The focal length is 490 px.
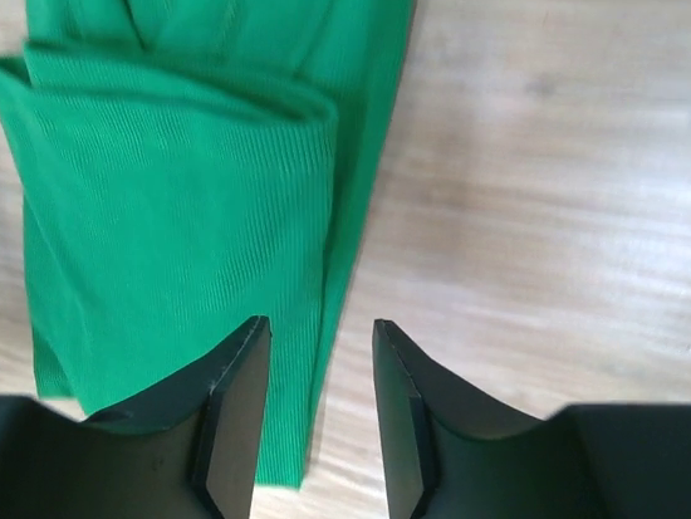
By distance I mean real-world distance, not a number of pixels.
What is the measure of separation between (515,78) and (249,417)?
5.08 inches

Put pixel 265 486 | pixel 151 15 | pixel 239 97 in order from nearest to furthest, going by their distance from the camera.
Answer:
pixel 239 97, pixel 151 15, pixel 265 486

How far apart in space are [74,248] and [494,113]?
0.596 ft

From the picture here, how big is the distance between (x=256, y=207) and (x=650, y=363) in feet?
0.483

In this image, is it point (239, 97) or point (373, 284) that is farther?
point (373, 284)

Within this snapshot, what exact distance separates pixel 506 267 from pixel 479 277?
1.0cm

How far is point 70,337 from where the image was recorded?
9.48 inches

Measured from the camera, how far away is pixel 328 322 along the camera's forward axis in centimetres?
20.6

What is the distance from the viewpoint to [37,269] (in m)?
0.238

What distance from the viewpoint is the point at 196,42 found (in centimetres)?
17.4

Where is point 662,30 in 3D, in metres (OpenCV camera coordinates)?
(0.089, -0.065, 0.142)

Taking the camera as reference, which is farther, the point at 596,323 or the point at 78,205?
the point at 78,205

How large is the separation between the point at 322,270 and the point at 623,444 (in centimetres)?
16.0

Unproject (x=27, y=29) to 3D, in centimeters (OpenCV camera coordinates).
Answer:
(-14.1, -10.2, 21.2)

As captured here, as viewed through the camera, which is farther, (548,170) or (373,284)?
(373,284)

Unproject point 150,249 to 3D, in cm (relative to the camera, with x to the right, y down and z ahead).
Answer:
(-8.0, -0.4, 19.9)

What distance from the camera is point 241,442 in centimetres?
10.2

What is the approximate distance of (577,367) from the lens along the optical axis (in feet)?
0.597

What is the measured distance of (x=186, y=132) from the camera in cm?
16.4

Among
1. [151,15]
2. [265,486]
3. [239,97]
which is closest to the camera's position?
[239,97]

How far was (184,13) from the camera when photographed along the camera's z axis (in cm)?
17.4

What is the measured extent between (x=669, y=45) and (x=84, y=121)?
18.9cm

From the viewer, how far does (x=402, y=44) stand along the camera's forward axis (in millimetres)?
162
